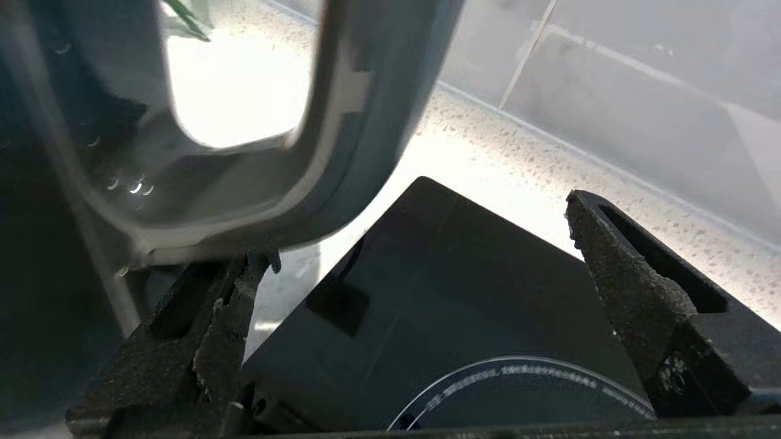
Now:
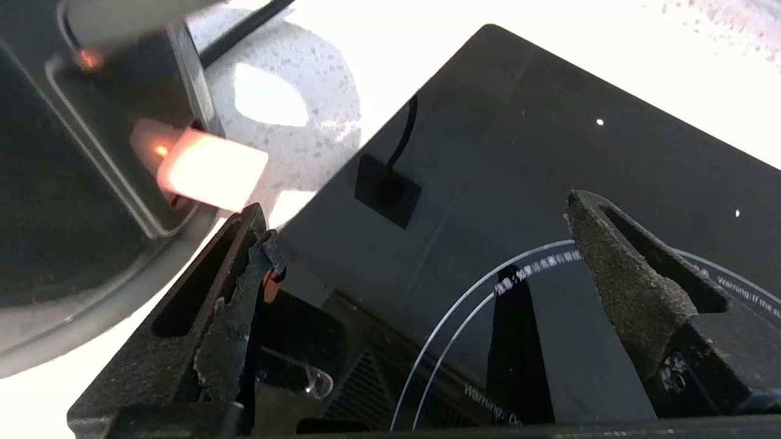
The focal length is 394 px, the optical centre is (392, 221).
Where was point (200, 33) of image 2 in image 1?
hidden
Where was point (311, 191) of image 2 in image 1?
[275, 322]
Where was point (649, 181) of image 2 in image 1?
[546, 308]
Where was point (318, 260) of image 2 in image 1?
[280, 385]
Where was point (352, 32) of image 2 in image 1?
hidden
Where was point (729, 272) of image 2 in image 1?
[609, 384]
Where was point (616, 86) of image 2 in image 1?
[519, 229]
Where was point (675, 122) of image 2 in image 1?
[564, 258]
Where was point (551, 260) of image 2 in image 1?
[473, 378]
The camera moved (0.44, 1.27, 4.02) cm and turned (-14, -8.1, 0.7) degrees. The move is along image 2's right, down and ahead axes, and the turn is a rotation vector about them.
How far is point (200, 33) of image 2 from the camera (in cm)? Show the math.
Match in image 1: hidden, so can't triangulate
Depth: about 19.5 cm
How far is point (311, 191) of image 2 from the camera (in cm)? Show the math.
Match in image 1: (275, 322)
Lens distortion: small
Corrected for the turn = (275, 322) rotated by (14, 8.1, -0.7) degrees = (337, 223)
Shift in y = 223 - 191 = 32 px
Pixels from centre = 223 - 221 = 2 px
Depth = (focal length * move down - pixels from centre * move ahead) / shift = (394 * 1.27 - 2 * 4.02) / 32 = (500.38 - 8.04) / 32 = 492.34 / 32 = 15.4 cm
